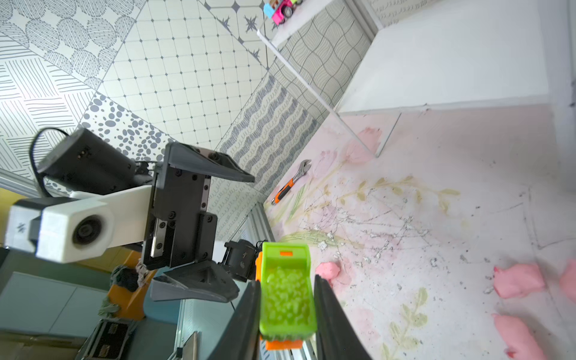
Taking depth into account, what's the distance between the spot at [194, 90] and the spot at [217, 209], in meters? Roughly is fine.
They're about 0.41 meters apart.
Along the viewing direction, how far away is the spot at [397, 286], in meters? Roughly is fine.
It's roughly 0.33 meters from the lens.
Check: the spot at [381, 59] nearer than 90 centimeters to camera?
yes
